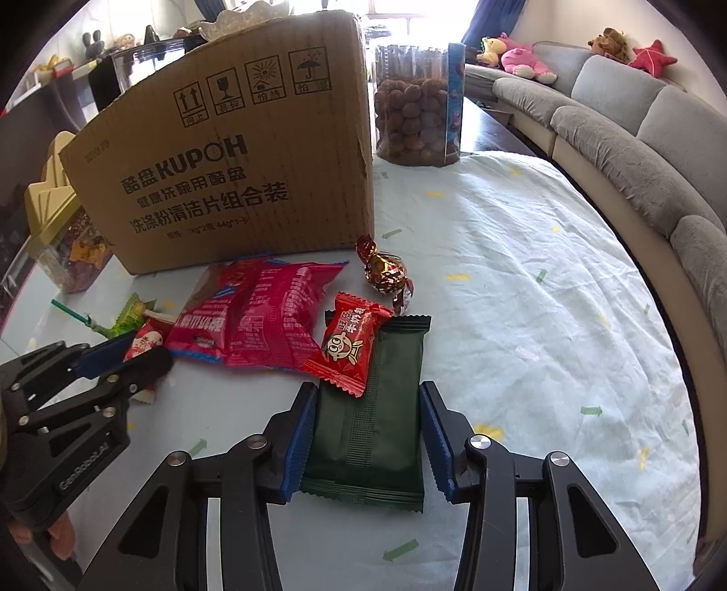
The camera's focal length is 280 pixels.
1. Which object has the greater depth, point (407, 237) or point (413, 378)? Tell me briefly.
It's point (407, 237).
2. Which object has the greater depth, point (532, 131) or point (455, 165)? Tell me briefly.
It's point (532, 131).
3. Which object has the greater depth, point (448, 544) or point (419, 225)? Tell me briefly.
It's point (419, 225).
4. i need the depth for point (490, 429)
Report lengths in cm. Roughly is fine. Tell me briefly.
11 centimeters.
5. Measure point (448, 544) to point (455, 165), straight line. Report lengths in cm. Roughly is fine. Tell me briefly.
Best guess: 31 centimeters.
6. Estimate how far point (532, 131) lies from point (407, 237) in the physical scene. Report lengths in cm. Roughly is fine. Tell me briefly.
Straight line: 133 centimeters.
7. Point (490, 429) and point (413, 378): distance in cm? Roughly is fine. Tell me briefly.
I'd say 4 centimeters.
